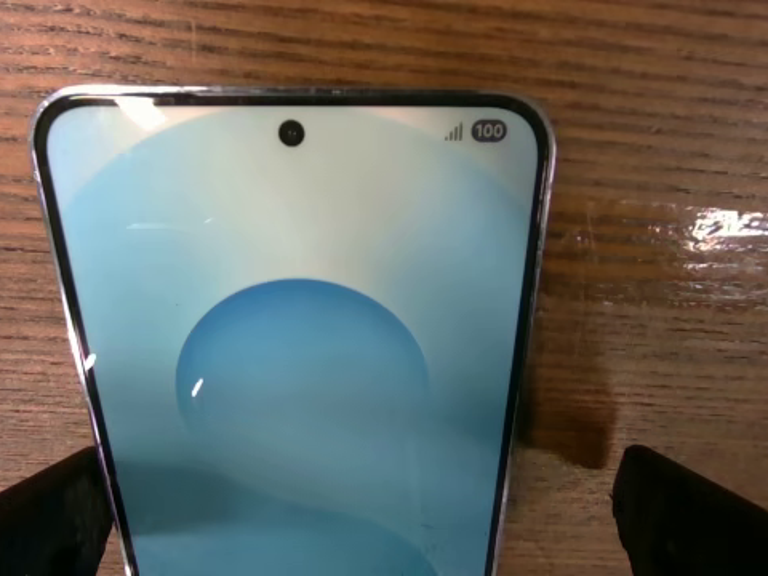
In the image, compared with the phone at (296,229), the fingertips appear lower.
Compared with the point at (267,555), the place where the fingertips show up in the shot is higher.
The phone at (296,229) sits 4.9 centimetres from the gripper's fingertips.
